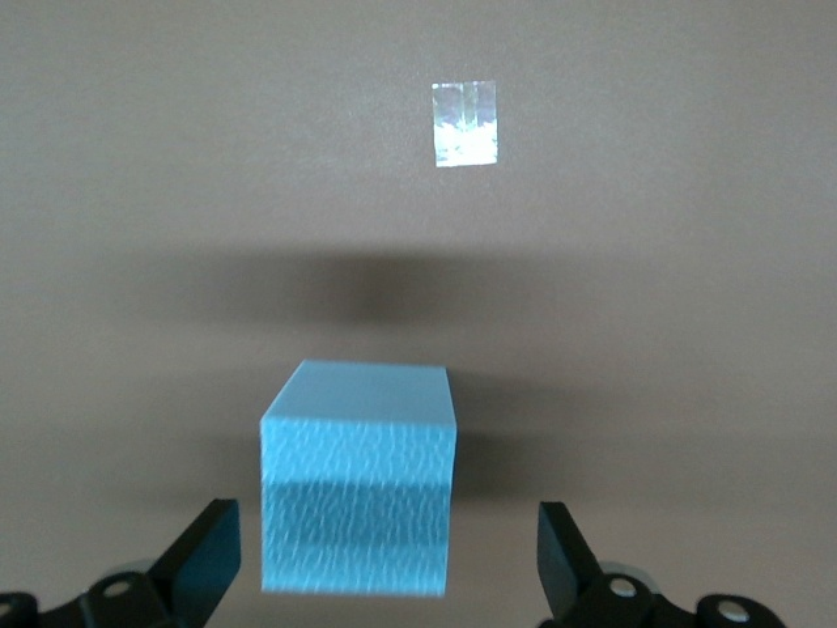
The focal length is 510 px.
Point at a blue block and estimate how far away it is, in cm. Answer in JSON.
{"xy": [358, 437], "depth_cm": 15.4}
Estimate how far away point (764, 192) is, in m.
0.199
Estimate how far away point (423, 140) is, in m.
0.191
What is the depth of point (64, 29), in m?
0.178
